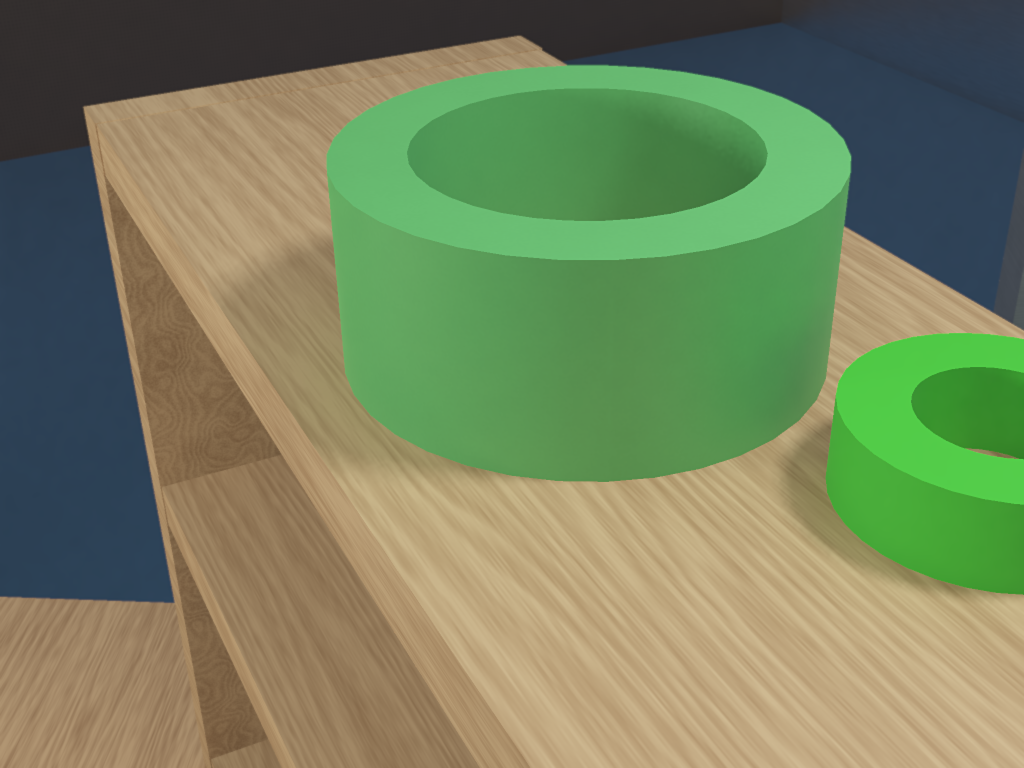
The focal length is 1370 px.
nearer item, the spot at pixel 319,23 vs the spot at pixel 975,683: The spot at pixel 975,683.
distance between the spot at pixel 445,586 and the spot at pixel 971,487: 0.092 meters.
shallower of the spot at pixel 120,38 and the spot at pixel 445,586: The spot at pixel 445,586.
